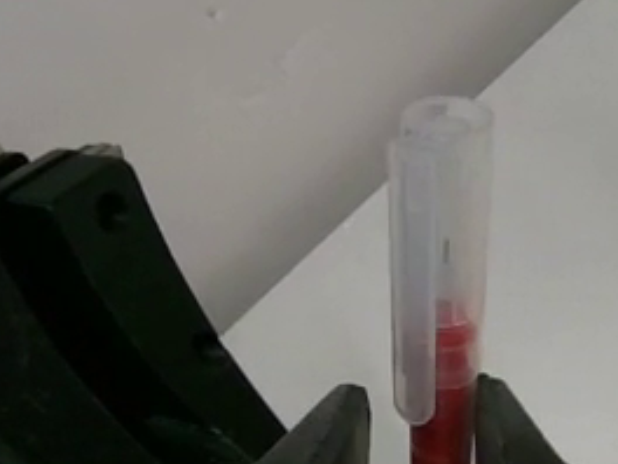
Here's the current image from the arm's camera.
Looking at point (52, 437) and point (452, 413), the camera sits closer to point (452, 413).
Between point (602, 406) and point (511, 179), the one that comes first in depth is point (602, 406).
Measured in 3D, the distance from point (452, 413) to point (17, 134) is 22.3 in.
Point (17, 134) lies at roughly 25.6 in from the camera.
